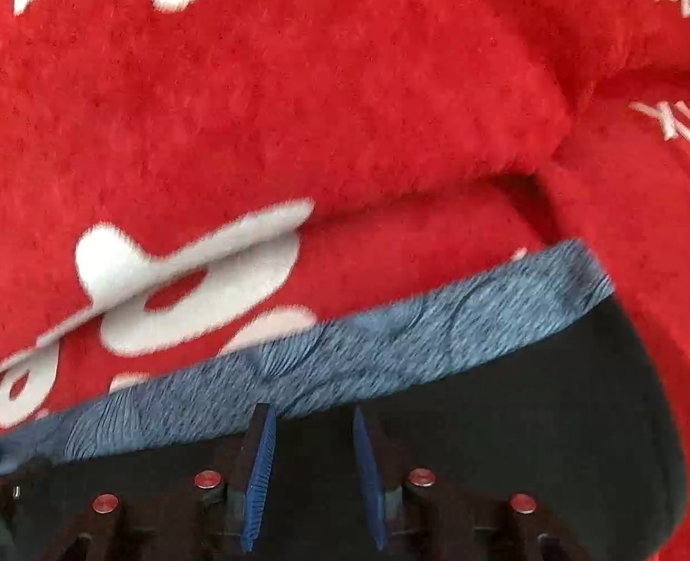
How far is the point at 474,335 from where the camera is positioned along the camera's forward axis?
12.4 cm

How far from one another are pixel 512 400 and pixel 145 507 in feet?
0.42

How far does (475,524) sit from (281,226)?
0.13 m

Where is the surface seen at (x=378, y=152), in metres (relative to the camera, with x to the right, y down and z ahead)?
(0.015, -0.055, 0.141)

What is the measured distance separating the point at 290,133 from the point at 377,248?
71 mm

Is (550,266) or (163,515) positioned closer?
(163,515)

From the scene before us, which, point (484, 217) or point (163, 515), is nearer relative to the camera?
point (163, 515)

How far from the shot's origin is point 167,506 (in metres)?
0.06

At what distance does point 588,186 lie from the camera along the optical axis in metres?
0.17

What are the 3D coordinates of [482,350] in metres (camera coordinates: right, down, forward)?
(0.053, 0.025, 0.124)

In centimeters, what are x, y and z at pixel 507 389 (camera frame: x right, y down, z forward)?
(6.4, 4.0, 11.9)

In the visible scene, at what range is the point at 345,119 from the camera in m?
0.13

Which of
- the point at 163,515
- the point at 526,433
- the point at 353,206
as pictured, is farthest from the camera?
the point at 353,206

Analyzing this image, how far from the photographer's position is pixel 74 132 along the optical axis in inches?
4.22

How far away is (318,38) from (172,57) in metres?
0.06

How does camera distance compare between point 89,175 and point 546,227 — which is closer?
point 89,175

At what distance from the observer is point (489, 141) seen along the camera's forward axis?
152 millimetres

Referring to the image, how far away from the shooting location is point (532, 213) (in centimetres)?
17.3

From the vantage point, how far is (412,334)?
125 mm

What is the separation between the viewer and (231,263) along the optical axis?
0.573ft

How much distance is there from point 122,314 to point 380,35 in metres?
0.20

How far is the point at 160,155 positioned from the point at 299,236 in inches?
3.19

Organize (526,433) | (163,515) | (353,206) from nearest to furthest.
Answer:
(163,515) < (526,433) < (353,206)
